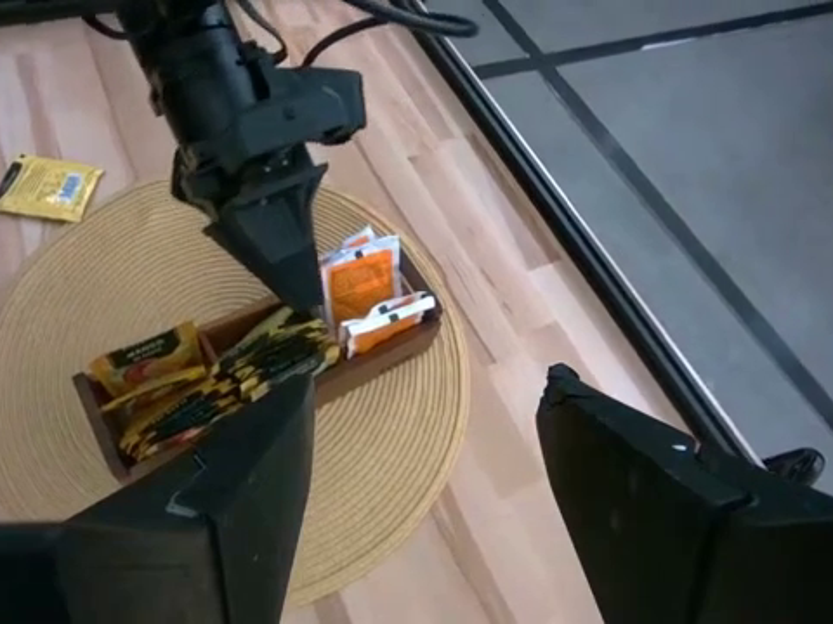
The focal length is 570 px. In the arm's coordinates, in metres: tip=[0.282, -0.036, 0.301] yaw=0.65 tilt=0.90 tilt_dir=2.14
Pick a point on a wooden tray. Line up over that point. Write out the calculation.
Wooden tray: pixel (386, 361)
Going straight down, the gripper lands at: (348, 573)
Error right in the picture ≈ 0.022 m
Error up in the picture ≈ 0.143 m
Picture right, in the arm's axes = (cos(yaw), sin(yaw)) = (cos(0.65), sin(0.65)) = (0.796, 0.605)
Picture up, in the arm's axes = (-sin(yaw), cos(yaw)) = (-0.605, 0.796)
Move = error right · picture right + error up · picture up = 0.022 · (0.796, 0.605) + 0.143 · (-0.605, 0.796) = (-0.069, 0.127) m
Goal = tip + move = (0.282, -0.036) + (-0.069, 0.127) = (0.213, 0.091) m
Distance to move = √((-0.069)² + 0.127²) = 0.145 m
Lined up already (within 0.02 m)? 0.145 ≥ 0.02, so no
